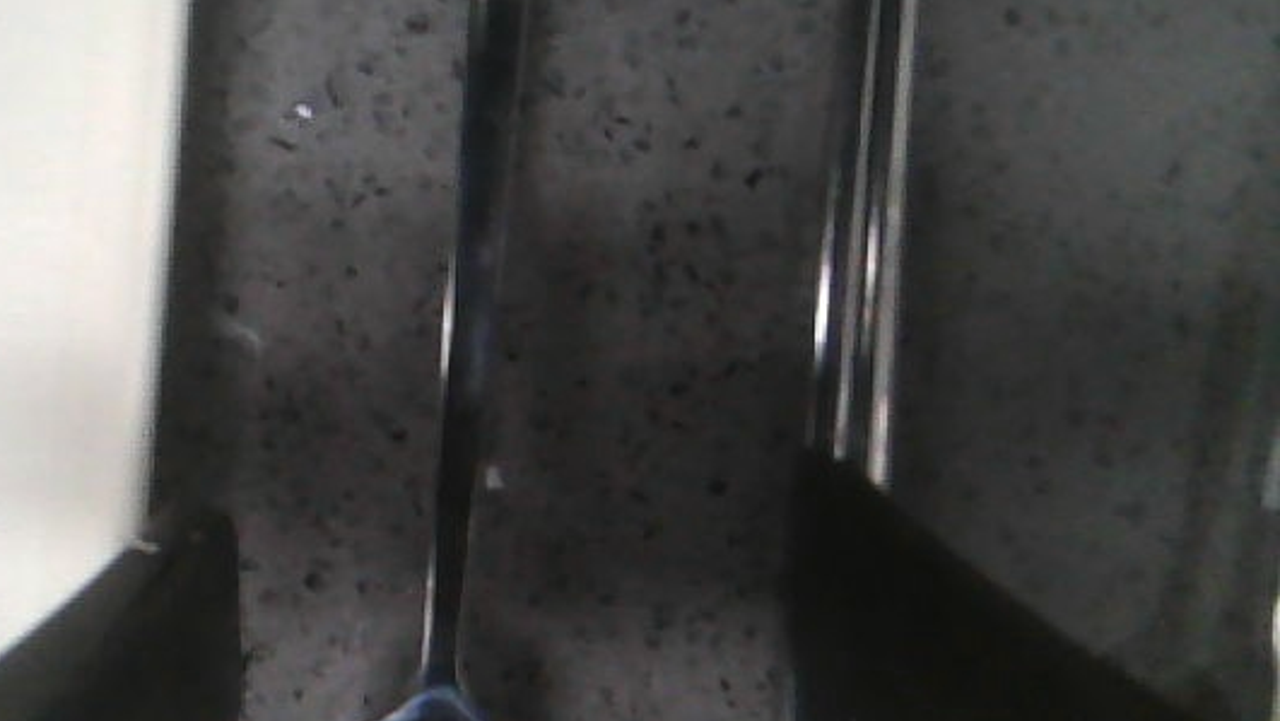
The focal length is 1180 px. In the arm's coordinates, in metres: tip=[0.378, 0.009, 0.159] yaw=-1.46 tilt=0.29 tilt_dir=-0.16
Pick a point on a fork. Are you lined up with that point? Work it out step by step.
Fork: pixel (473, 312)
Going straight down, the gripper lands at: (502, 471)
Offset right in the picture ≈ -0.004 m
Offset up in the picture ≈ 0.022 m
Picture right, in the arm's axes = (cos(yaw), sin(yaw)) = (cos(-1.46), sin(-1.46)) = (0.111, -0.994)
Picture up, in the arm's axes = (-sin(yaw), cos(yaw)) = (0.994, 0.111)
Move = offset right * picture right + offset up * picture up = -0.004 * (0.111, -0.994) + 0.022 * (0.994, 0.111) = (0.021, 0.006) m
New position = tip + move = (0.378, 0.009) + (0.021, 0.006) = (0.399, 0.015) m
Distance to move = sqrt(0.021^2 + 0.006^2) = 0.022 m
Lined up (within 0.02 m)? 0.022 >= 0.02, so no
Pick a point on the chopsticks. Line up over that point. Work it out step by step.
Chopsticks: pixel (873, 141)
Going straight down, the gripper lands at: (502, 471)
Offset right in the picture ≈ 0.049 m
Offset up in the picture ≈ 0.043 m
Picture right, in the arm's axes = (cos(yaw), sin(yaw)) = (cos(-1.46), sin(-1.46)) = (0.111, -0.994)
Picture up, in the arm's axes = (-sin(yaw), cos(yaw)) = (0.994, 0.111)
Move = offset right * picture right + offset up * picture up = 0.049 * (0.111, -0.994) + 0.043 * (0.994, 0.111) = (0.048, -0.044) m
New position = tip + move = (0.378, 0.009) + (0.048, -0.044) = (0.426, -0.035) m
Distance to move = sqrt(0.048^2 + (-0.044)^2) = 0.065 m
Lined up to begin with (within 0.02 m)? 0.065 >= 0.02, so no
